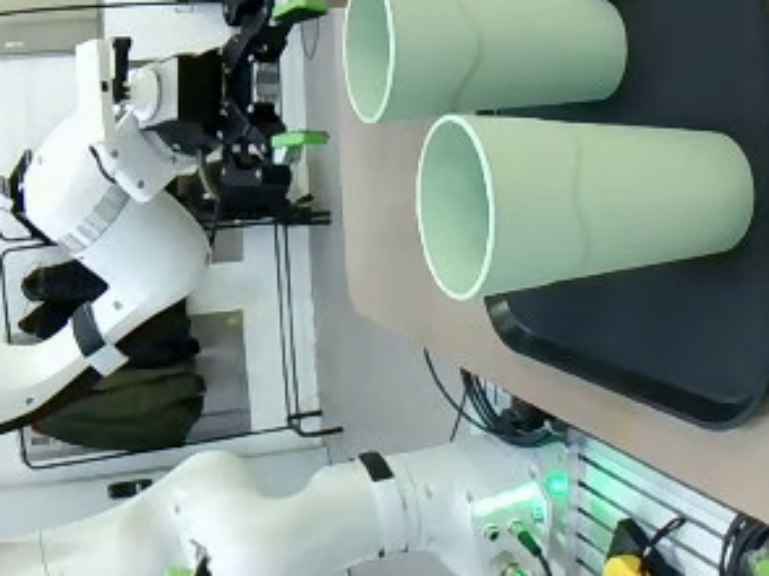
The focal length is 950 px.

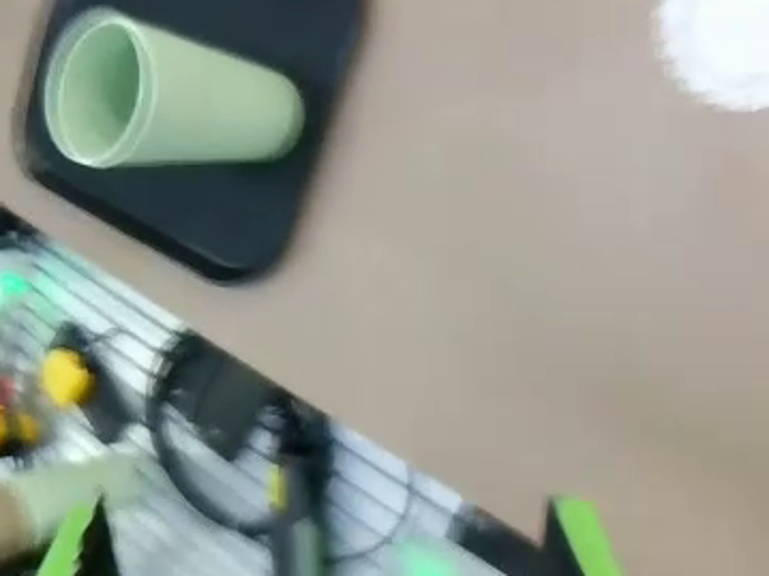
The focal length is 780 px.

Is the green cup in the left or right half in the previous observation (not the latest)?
right
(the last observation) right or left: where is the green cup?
left
